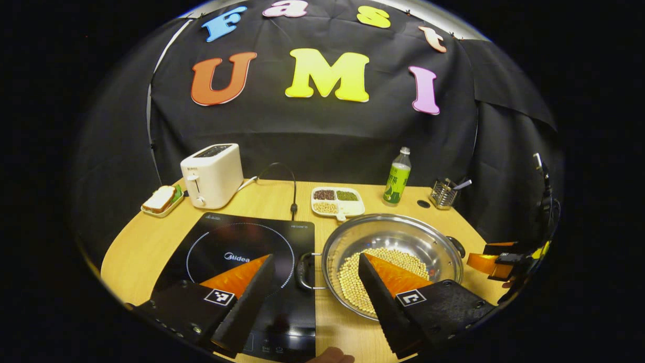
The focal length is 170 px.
Q1. Does the surface at [441, 256] appear closer to the camera than the surface at [200, 224] in this picture? Return a boolean.
A1. True

Q2. At what distance from the camera does the surface at [367, 114] appear? Use a full sentence.
A2. The depth at the surface at [367, 114] is 608 mm.

Q3. how far is the surface at [444, 204] from the surface at [367, 114] in real life
Use a full sentence.
A3. Measured in 3D, the distance from the surface at [367, 114] to the surface at [444, 204] is 484 mm.

Q4. Identify whichever of the surface at [231, 127] and the surface at [444, 204] lies farther from the camera. Use a full sentence.
A4. Between the surface at [444, 204] and the surface at [231, 127], the one that lies farther from the camera is the surface at [231, 127].

Q5. Can you tell if the surface at [401, 168] is more than 200 mm away from the camera? Return a boolean.
A5. True

Q6. Based on this photo, what's the distance between the surface at [263, 216] and the surface at [200, 224]? Use a full sentence.
A6. The straight-line distance between the surface at [263, 216] and the surface at [200, 224] is 165 mm.

Q7. What's the depth of the surface at [263, 216] in this frame? Use a full sentence.
A7. In camera coordinates, the surface at [263, 216] has a depth of 399 mm.

